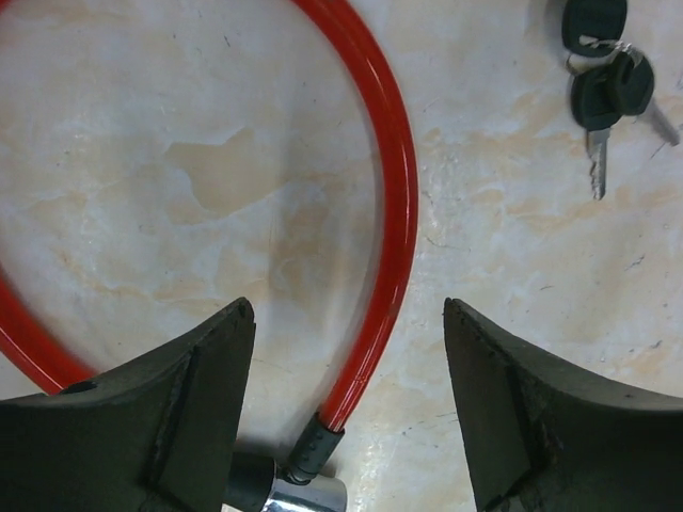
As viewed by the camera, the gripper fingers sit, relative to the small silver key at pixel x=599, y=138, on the left.
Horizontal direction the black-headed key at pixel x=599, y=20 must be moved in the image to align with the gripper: left.
